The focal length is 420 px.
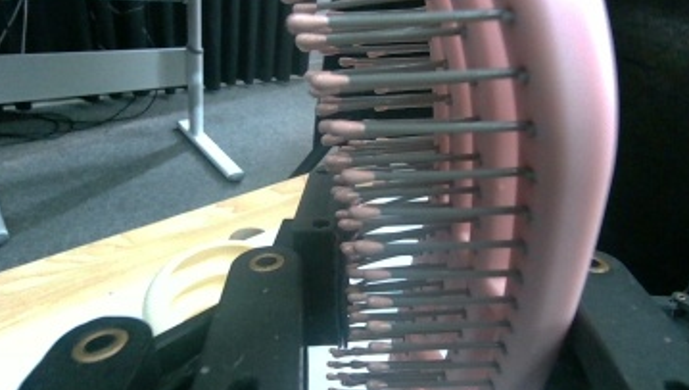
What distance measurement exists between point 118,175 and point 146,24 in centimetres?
65.0

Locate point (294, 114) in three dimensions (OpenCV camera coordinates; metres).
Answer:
(-0.262, -0.431, 2.229)

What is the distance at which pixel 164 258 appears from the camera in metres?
0.440

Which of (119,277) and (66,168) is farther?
(66,168)

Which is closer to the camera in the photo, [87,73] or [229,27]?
[87,73]

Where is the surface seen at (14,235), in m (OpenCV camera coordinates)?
(-0.947, 0.115, 1.241)

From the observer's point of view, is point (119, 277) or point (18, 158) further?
point (18, 158)

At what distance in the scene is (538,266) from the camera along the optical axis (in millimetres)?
60

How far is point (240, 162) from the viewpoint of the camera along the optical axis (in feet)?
5.742

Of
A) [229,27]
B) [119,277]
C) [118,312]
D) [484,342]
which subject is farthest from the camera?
[229,27]

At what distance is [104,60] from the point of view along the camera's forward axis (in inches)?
57.88

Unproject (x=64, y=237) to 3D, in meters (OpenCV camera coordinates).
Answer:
(-0.821, 0.123, 1.261)

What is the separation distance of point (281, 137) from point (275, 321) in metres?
1.967

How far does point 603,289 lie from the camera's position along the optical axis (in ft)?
0.219

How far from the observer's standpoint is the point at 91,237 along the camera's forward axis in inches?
50.28

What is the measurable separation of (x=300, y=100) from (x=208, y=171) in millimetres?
910

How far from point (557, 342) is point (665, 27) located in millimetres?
1078

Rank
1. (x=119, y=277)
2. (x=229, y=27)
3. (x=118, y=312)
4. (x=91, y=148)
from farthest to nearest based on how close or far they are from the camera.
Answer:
(x=229, y=27), (x=91, y=148), (x=119, y=277), (x=118, y=312)

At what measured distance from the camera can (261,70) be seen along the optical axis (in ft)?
7.992

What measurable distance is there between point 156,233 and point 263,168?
4.221ft

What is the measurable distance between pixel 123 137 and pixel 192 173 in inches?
15.35

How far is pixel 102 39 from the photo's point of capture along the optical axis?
163.9 cm

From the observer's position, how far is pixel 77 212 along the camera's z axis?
135.9 centimetres
